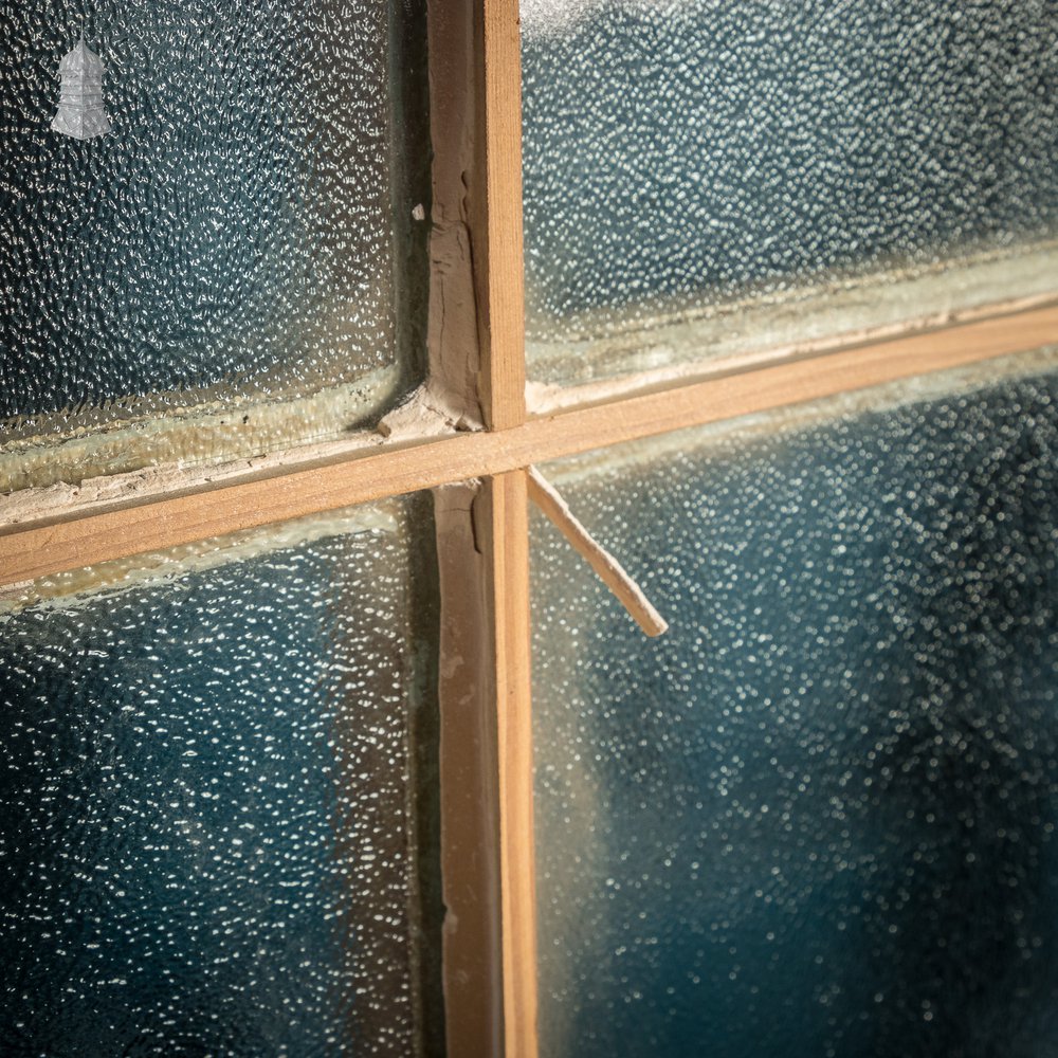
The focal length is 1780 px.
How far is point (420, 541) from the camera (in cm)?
50.1
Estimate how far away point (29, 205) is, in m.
0.436
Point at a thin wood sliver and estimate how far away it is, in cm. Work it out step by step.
Pixel: (596, 555)
Edges: (528, 469), (661, 632)
Span in pixels = sqrt((661 - 528)**2 + (632 - 469)**2) = 210 px
True span ~ 6.0 cm
Distance = focal length * true span / span in pixels = 1780 * 6.0 / 210 = 50.9 cm
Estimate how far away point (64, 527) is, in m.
0.442
